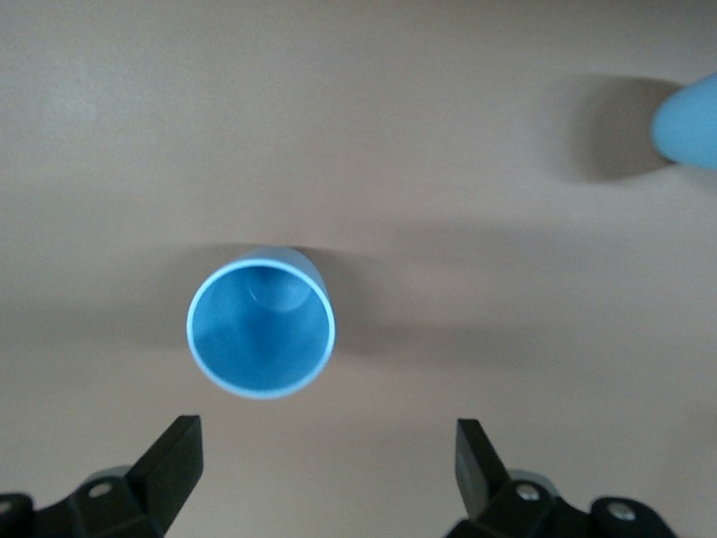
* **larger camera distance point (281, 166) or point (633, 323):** point (633, 323)
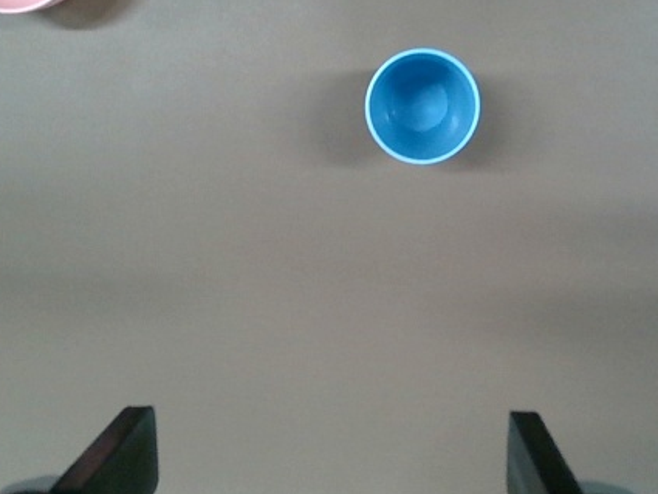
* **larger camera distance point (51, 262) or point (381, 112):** point (51, 262)
